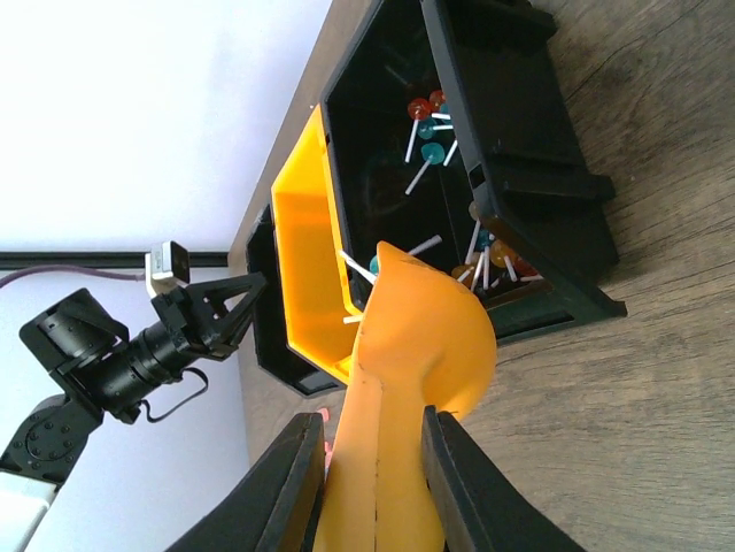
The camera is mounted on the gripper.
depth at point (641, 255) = 18.8 cm.
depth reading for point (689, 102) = 17.0 cm.
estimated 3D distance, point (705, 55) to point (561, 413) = 16.6 cm.
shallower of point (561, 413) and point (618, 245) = Point (618, 245).
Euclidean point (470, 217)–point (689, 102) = 12.1 cm.
